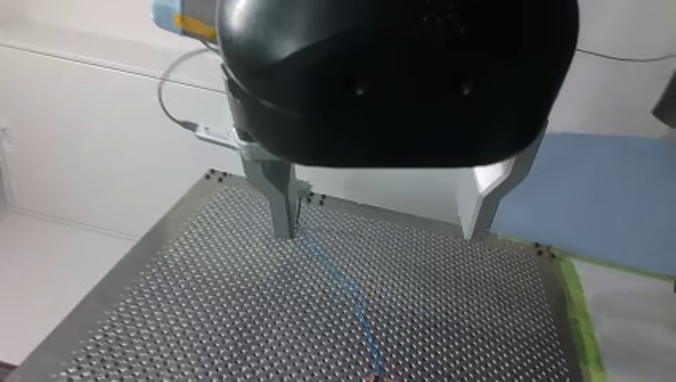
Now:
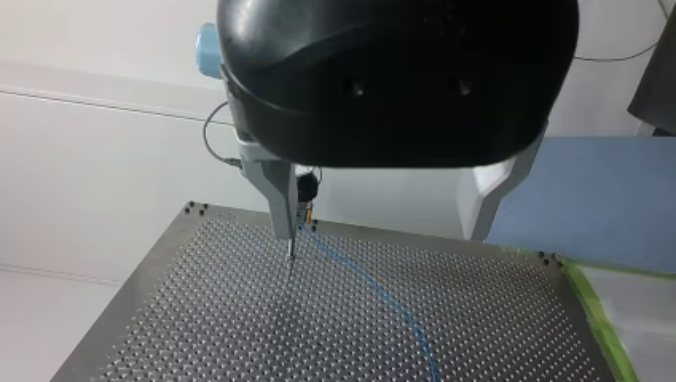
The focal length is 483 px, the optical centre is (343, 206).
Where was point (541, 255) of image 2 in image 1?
[536, 246]
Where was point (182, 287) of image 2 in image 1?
[193, 243]
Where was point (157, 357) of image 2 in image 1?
[164, 300]
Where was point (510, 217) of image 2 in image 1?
[514, 207]
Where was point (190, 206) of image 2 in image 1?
[211, 173]
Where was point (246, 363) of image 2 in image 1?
[240, 313]
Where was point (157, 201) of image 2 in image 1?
[186, 167]
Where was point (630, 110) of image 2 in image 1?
[655, 112]
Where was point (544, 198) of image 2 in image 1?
[550, 192]
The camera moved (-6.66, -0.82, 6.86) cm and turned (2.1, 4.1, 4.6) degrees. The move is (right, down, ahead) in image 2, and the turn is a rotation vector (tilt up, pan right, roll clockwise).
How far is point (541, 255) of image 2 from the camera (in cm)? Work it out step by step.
Same point in image 1: (536, 246)
Lens distortion: small
Without the rotation = (536, 246) rotated by (-2.1, -4.1, -4.6) degrees = (501, 249)
Disparity in x = 501 - 541 = -40 px
Pixels from centre = 501 - 343 = 158 px
Depth = (focal length · move right - pixels from centre · move ahead) / disparity = (483 · (-6.66) - 158 · 6.86) / (-40) = (-3216.78 - 1083.88) / (-40) = -4300.66 / (-40) = 107.5 cm
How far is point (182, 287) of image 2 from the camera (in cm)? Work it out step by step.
Same point in image 1: (193, 243)
Lens distortion: small
Without the rotation = (193, 243) rotated by (-2.1, -4.1, -4.6) degrees = (158, 276)
Disparity in x = 158 - 182 = -24 px
Pixels from centre = 158 - 343 = -185 px
Depth = (focal length · move right - pixels from centre · move ahead) / disparity = (483 · (-6.66) - (-185) · 6.86) / (-24) = (-3216.78 - (-1269.1)) / (-24) = -1947.68 / (-24) = 81.2 cm
